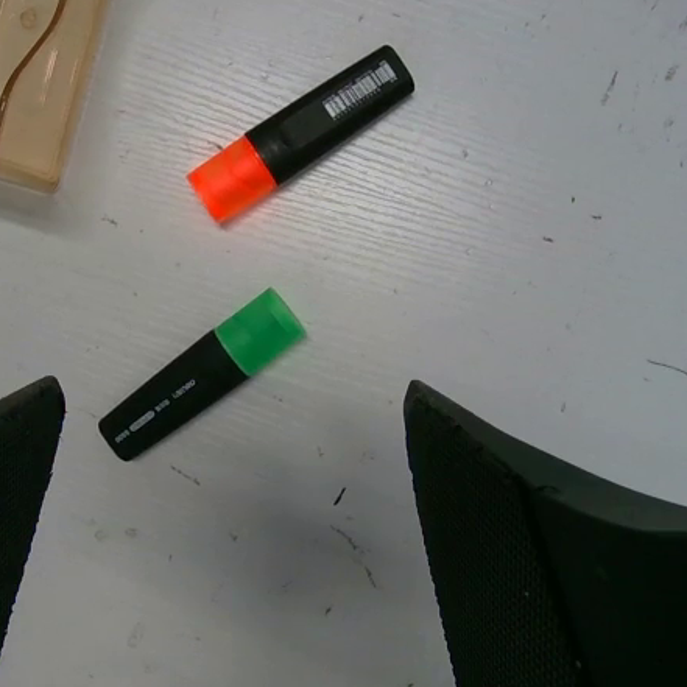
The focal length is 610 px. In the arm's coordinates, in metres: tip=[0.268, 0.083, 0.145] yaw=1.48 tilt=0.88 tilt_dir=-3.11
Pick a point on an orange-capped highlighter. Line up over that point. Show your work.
Orange-capped highlighter: pixel (285, 144)
Spot straight below the gripper: (283, 357)
Gap right in the picture ≈ 0.002 m
Gap up in the picture ≈ 0.093 m
Picture right, in the arm's axes = (cos(yaw), sin(yaw)) = (cos(1.48), sin(1.48)) = (0.091, 0.996)
Picture up, in the arm's axes = (-sin(yaw), cos(yaw)) = (-0.996, 0.091)
Move = gap right × picture right + gap up × picture up = 0.002 × (0.091, 0.996) + 0.093 × (-0.996, 0.091) = (-0.092, 0.010) m
Goal = tip + move = (0.268, 0.083) + (-0.092, 0.010) = (0.176, 0.093) m
Length of the move = √((-0.092)² + 0.010²) = 0.093 m
Lined up already (within 0.02 m)? 0.093 ≥ 0.02, so no
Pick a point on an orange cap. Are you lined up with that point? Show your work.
Orange cap: pixel (234, 179)
Spot straight below the gripper: (283, 357)
Gap right in the picture ≈ -0.021 m
Gap up in the picture ≈ 0.078 m
Picture right, in the arm's axes = (cos(yaw), sin(yaw)) = (cos(1.48), sin(1.48)) = (0.091, 0.996)
Picture up, in the arm's axes = (-sin(yaw), cos(yaw)) = (-0.996, 0.091)
Move = gap right × picture right + gap up × picture up = -0.021 × (0.091, 0.996) + 0.078 × (-0.996, 0.091) = (-0.080, -0.014) m
Goal = tip + move = (0.268, 0.083) + (-0.080, -0.014) = (0.188, 0.069) m
Length of the move = √((-0.080)² + (-0.014)²) = 0.081 m
Lined up (within 0.02 m)? 0.081 ≥ 0.02, so no
